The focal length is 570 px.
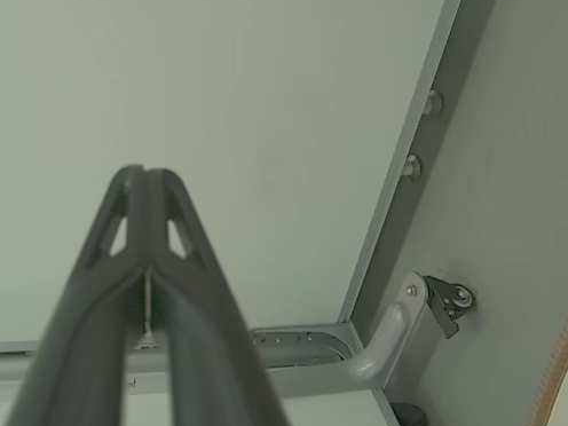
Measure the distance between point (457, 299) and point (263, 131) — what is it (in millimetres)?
316

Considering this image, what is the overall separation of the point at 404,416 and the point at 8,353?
587mm

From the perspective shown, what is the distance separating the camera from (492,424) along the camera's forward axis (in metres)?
0.802

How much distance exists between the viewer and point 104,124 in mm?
643

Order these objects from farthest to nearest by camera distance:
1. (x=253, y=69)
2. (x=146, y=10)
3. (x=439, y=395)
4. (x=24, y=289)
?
(x=439, y=395) → (x=24, y=289) → (x=253, y=69) → (x=146, y=10)

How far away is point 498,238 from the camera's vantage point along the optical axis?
76.3 cm

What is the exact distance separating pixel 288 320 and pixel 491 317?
0.308 metres

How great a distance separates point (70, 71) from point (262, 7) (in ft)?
0.743

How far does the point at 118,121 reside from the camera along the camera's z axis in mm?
648

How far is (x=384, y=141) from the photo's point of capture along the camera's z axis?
788 mm

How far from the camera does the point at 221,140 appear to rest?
0.711m

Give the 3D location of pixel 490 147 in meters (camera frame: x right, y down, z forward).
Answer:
(0.241, -0.083, 0.758)

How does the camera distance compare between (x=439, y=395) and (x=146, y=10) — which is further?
(x=439, y=395)

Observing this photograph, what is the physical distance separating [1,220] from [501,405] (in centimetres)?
64.5

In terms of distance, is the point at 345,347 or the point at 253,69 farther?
the point at 345,347

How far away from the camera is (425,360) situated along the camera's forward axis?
3.029 feet

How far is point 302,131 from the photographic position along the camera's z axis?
73.8 cm

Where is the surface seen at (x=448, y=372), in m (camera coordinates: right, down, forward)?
(0.212, 0.212, 0.879)

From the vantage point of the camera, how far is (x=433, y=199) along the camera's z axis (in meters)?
0.877

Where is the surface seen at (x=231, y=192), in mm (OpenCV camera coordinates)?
(-69, -26, 770)

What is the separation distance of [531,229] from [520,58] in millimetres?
189

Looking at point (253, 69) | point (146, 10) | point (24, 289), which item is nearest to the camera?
point (146, 10)
